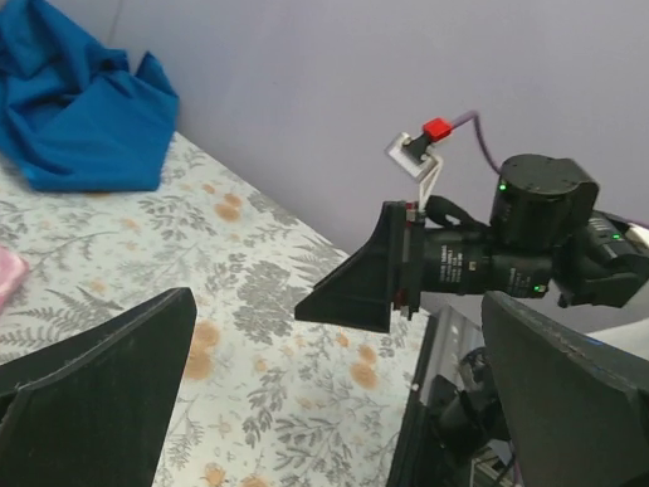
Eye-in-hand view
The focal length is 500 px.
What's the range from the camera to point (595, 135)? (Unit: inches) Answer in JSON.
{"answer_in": 26.3}
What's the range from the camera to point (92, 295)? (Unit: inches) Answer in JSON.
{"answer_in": 19.5}
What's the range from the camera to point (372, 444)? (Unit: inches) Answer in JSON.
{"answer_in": 20.9}
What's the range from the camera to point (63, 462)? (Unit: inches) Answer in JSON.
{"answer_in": 3.2}
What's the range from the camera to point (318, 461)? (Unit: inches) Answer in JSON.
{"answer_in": 18.9}
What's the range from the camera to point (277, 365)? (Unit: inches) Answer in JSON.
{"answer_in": 21.6}
